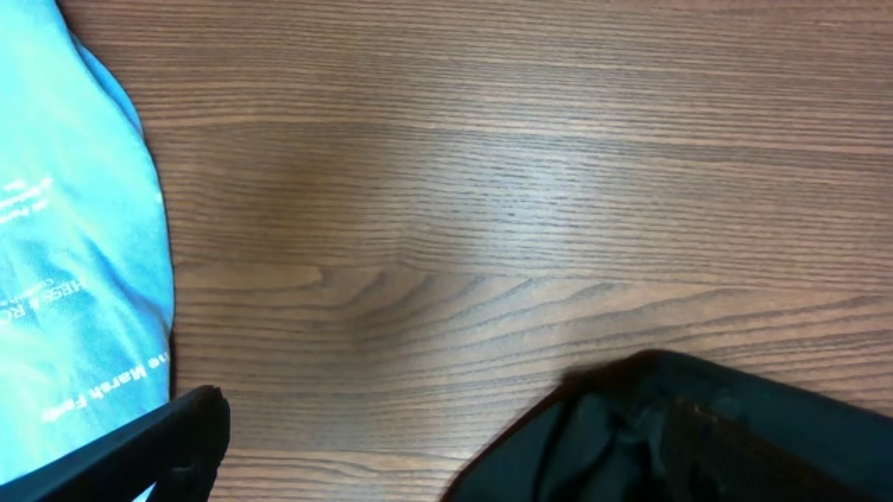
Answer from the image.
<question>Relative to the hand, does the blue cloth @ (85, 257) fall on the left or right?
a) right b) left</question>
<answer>b)</answer>
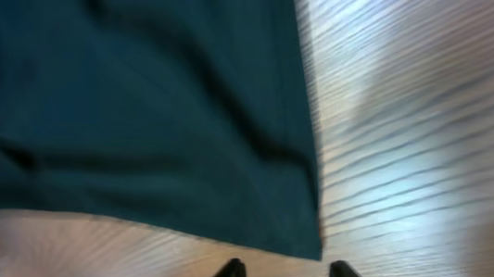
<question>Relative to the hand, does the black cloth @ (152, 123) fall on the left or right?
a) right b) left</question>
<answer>b)</answer>
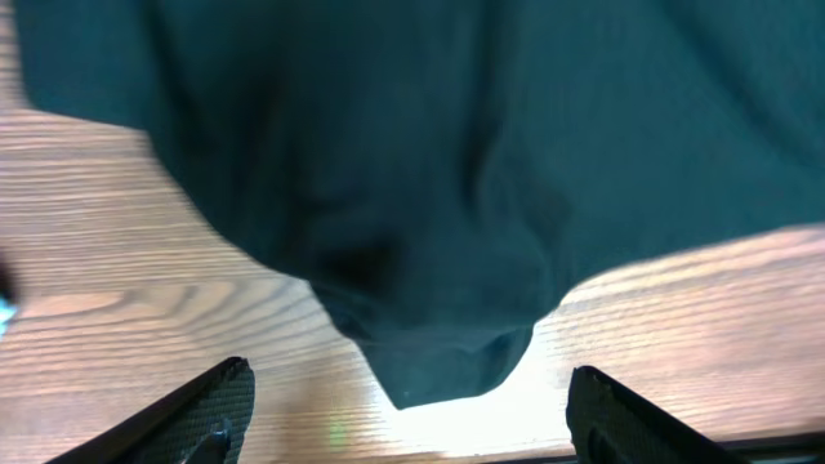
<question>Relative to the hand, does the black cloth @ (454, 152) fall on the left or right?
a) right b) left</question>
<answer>a)</answer>
